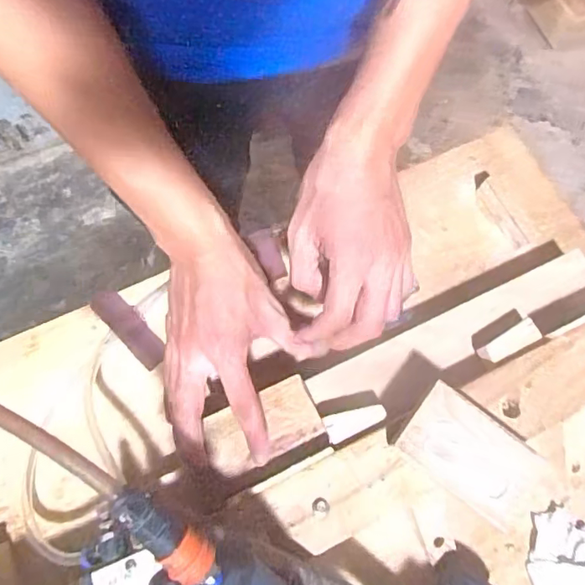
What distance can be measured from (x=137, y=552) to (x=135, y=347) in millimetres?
190

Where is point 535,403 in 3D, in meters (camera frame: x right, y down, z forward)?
(0.187, 0.086, 0.415)

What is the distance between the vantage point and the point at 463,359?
458mm

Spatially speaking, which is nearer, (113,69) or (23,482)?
(113,69)

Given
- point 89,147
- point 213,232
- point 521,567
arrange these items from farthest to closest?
point 521,567, point 213,232, point 89,147

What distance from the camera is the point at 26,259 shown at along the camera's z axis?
131.6 centimetres

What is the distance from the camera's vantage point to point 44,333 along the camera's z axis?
49.8 cm

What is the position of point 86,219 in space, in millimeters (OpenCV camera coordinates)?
(-519, -185, 1357)

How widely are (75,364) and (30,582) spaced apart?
17.8cm

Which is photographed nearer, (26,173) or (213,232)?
(213,232)

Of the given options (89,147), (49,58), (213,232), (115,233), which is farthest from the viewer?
(115,233)

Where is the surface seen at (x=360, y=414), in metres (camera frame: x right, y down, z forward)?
(0.054, 0.096, 0.422)

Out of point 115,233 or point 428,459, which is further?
point 115,233

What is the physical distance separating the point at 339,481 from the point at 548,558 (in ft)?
0.648

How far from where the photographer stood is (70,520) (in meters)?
0.448

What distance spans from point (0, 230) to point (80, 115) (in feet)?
3.866

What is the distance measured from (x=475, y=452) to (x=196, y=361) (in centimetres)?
20.8

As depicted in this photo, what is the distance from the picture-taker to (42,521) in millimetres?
440

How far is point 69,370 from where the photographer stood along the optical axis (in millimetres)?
485

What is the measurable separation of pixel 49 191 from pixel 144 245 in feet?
0.966

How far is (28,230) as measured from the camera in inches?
53.16

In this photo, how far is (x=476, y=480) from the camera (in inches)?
14.47

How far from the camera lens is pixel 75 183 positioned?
1.371m
